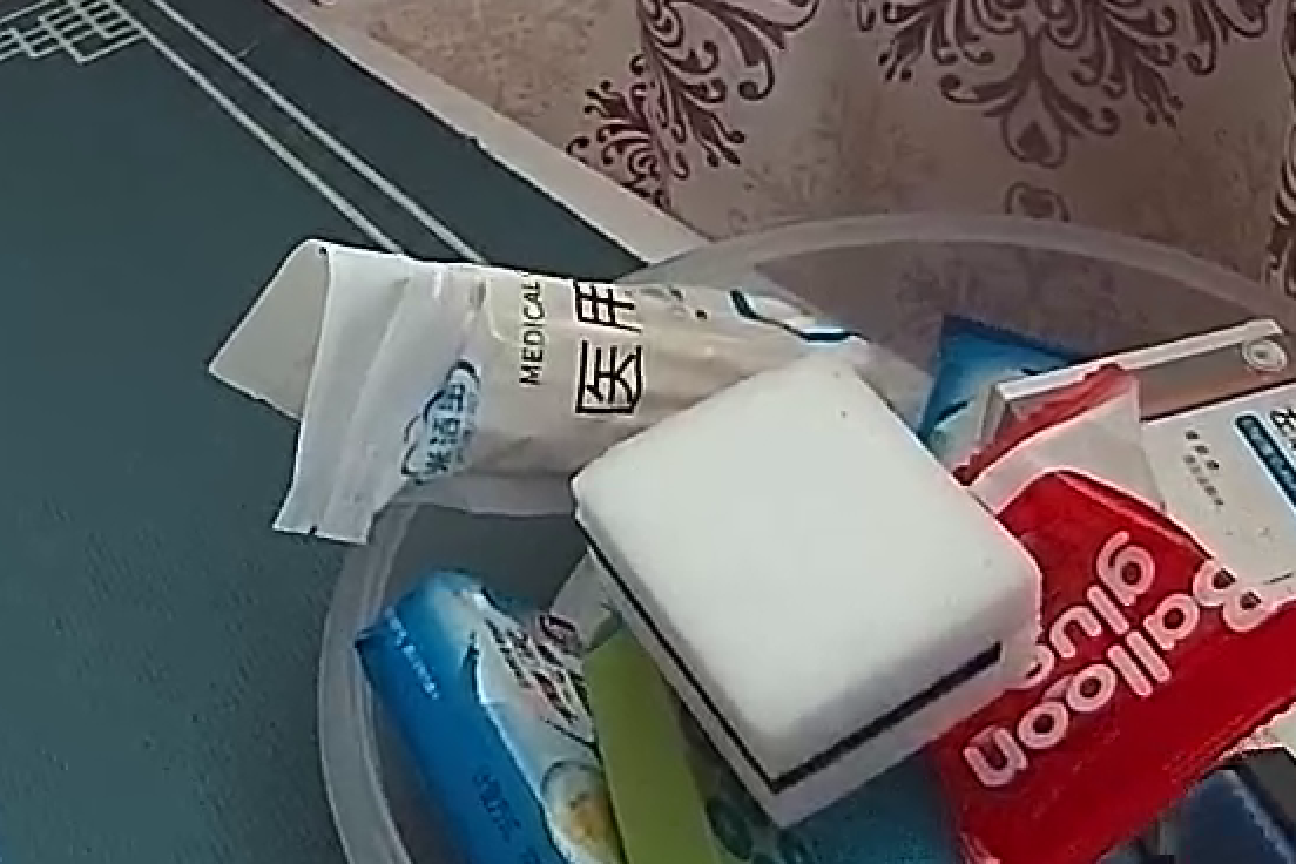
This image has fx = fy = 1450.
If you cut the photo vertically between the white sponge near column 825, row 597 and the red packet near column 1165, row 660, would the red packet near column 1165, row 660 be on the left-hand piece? no
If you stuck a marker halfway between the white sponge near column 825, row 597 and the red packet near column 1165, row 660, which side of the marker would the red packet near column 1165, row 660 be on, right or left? right
